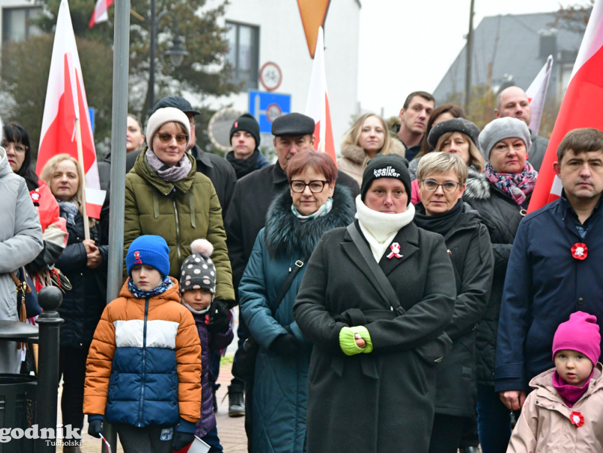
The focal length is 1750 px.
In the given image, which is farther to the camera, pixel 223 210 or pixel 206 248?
pixel 223 210

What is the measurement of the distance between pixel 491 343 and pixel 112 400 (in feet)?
7.10

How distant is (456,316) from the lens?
30.4 feet

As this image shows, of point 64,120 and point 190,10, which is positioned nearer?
point 64,120

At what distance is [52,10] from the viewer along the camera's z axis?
59.3 m

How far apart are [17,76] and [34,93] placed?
139 centimetres

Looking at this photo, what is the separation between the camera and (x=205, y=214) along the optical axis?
11.4m

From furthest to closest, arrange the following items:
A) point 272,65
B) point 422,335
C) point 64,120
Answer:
point 272,65 → point 64,120 → point 422,335

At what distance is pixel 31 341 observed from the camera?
8867mm

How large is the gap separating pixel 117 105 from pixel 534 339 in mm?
2485

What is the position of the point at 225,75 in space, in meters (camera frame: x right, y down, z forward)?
(-2.78, -5.55, 64.31)

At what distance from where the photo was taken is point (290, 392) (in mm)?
9891

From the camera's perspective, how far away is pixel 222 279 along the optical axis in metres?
11.2

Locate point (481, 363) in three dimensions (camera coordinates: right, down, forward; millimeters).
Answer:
(1019, 773, 9875)

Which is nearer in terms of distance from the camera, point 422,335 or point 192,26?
point 422,335

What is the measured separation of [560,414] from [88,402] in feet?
8.92

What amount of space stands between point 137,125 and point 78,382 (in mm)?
5526

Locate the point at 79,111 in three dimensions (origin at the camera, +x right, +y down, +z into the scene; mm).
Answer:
(-1672, -869, 13203)

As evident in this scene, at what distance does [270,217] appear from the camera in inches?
412

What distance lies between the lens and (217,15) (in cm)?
6231

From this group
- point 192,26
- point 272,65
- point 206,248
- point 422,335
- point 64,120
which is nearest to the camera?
point 422,335

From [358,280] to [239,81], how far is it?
66355 mm

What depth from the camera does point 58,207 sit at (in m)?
11.9
